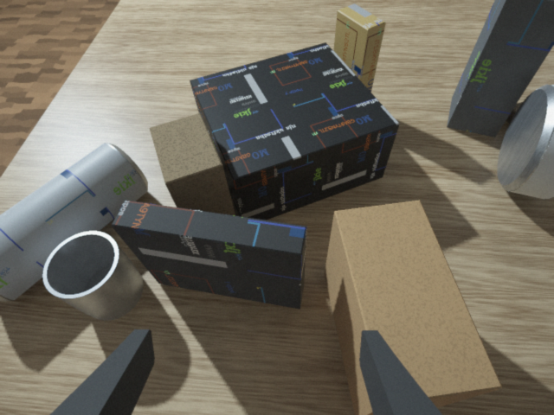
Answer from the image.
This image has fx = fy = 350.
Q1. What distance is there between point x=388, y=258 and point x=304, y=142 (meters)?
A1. 0.115 metres.

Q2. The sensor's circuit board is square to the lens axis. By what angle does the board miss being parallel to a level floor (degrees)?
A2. 35°.

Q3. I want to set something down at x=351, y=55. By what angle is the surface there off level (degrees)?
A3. 90°.

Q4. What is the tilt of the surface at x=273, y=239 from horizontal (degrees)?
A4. 0°.

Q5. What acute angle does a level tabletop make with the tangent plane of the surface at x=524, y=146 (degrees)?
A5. 90°.

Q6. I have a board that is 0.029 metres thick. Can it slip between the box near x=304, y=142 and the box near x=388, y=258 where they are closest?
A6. Yes.

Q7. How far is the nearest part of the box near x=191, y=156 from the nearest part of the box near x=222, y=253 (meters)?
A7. 0.017 metres.

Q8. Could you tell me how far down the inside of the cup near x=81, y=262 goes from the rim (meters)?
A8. 0.045 metres.

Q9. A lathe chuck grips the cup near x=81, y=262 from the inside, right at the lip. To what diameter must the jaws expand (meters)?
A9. 0.043 metres.

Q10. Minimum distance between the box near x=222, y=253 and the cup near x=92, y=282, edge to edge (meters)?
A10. 0.011 metres.

